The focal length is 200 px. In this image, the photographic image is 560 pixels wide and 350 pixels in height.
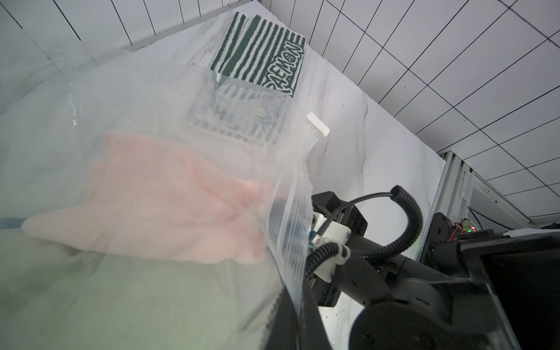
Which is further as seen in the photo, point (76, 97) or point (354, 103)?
point (354, 103)

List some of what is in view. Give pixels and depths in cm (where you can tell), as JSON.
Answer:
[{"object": "pink towel", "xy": [169, 212]}, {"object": "white slider clip", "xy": [317, 128]}, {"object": "vacuum bag", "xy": [136, 100], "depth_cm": 35.3}]

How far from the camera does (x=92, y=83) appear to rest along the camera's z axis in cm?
34.8

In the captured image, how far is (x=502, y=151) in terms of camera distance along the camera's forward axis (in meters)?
0.47

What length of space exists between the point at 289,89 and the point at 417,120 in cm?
36.4

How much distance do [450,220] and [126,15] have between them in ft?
2.62

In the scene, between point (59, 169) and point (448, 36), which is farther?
point (448, 36)

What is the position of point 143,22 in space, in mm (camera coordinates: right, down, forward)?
(-299, -297, 407)

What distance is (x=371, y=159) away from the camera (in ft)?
1.50

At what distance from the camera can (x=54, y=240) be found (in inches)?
9.67

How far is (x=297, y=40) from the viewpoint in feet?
1.69

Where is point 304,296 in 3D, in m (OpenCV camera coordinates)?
(0.007, 0.046, 0.080)

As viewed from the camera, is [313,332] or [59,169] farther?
[59,169]

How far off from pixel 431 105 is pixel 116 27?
71.0 centimetres

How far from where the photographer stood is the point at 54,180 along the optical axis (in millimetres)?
281

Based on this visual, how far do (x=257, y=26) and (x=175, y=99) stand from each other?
0.931ft

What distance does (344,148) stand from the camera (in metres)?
0.45

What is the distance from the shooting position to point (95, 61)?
1.201ft
